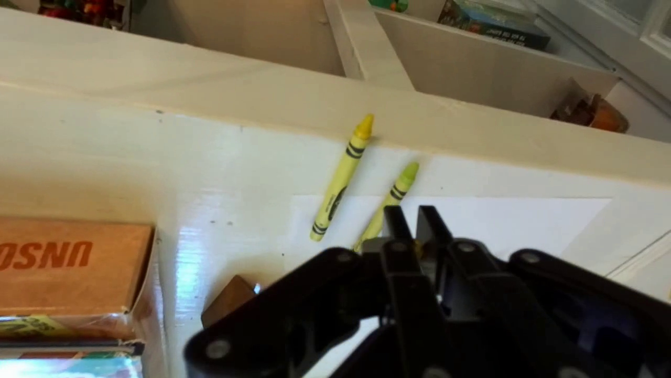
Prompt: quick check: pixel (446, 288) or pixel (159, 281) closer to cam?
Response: pixel (446, 288)

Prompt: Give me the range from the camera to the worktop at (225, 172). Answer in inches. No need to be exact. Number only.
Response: 8

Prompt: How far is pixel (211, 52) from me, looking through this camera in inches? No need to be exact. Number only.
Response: 8

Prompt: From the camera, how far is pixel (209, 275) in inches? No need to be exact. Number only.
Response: 10

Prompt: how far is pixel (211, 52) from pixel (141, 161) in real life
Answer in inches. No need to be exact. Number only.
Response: 3

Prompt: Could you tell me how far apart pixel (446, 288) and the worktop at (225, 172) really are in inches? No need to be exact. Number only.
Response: 5

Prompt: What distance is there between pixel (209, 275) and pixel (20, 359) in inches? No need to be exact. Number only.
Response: 4

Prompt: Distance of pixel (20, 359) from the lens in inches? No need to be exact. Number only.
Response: 7

